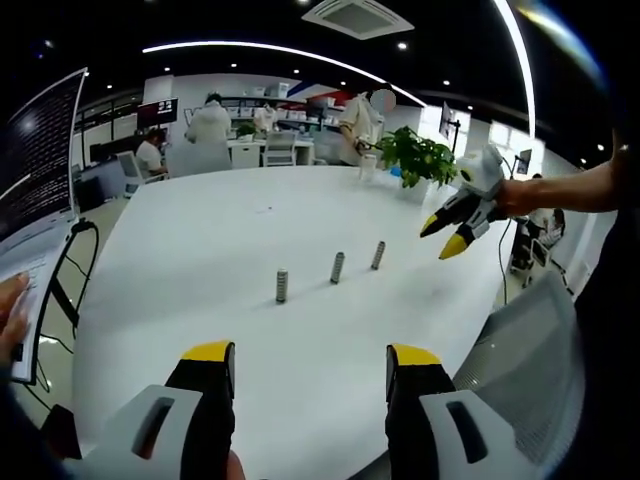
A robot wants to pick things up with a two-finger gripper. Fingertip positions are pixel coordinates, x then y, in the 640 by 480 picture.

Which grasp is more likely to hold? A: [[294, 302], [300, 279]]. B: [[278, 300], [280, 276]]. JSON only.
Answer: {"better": "B", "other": "slips"}

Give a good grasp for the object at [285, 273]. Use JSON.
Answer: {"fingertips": [[269, 294], [292, 281]]}

